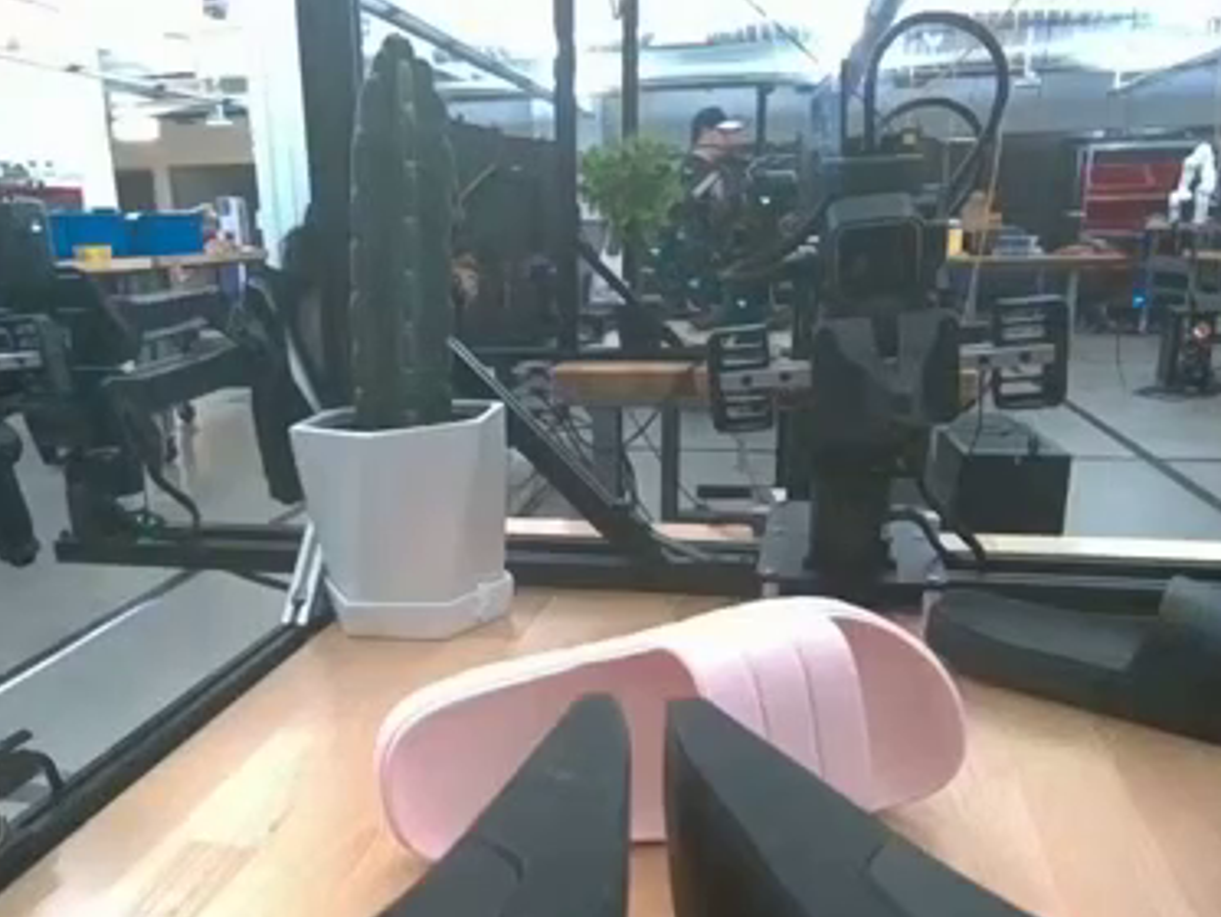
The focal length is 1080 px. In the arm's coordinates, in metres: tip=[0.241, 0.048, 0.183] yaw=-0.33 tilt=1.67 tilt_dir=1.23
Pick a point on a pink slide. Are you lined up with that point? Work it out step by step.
Pink slide: pixel (813, 669)
Where the gripper would land if lowered straight down: below the image
Gap right in the image ≈ 0.090 m
Gap up in the image ≈ 0.299 m
Image right, in the arm's axes = (cos(yaw), sin(yaw)) = (cos(-0.33), sin(-0.33)) = (0.946, -0.324)
Image up, in the arm's axes = (-sin(yaw), cos(yaw)) = (0.324, 0.946)
Move = gap right × image right + gap up × image up = 0.090 × (0.946, -0.324) + 0.299 × (0.324, 0.946) = (0.182, 0.254) m
Target = tip + move = (0.241, 0.048) + (0.182, 0.254) = (0.423, 0.302) m
Length of the move = √(0.182² + 0.254²) = 0.312 m
Lined up (within 0.02 m)? 0.312 ≥ 0.02, so no
